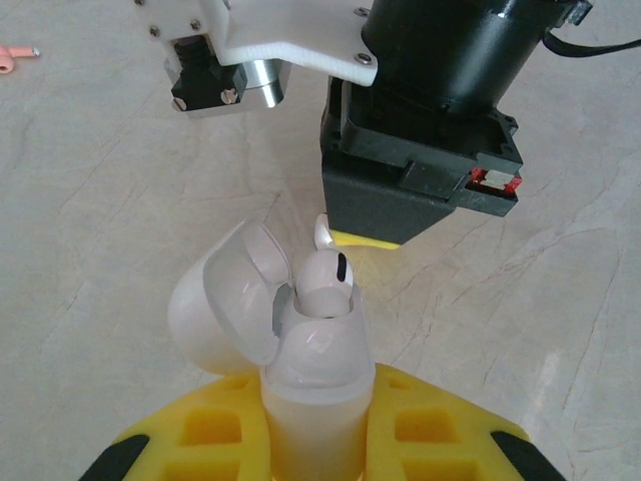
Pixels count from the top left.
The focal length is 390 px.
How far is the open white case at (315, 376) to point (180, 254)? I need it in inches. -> 6.7 in
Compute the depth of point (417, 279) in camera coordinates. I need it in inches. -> 8.5 in
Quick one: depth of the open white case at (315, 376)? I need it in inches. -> 2.6 in
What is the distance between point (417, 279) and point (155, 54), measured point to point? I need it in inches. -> 9.6 in
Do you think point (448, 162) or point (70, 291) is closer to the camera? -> point (448, 162)
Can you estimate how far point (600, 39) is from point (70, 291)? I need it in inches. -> 16.2 in
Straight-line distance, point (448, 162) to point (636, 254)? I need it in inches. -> 7.2 in
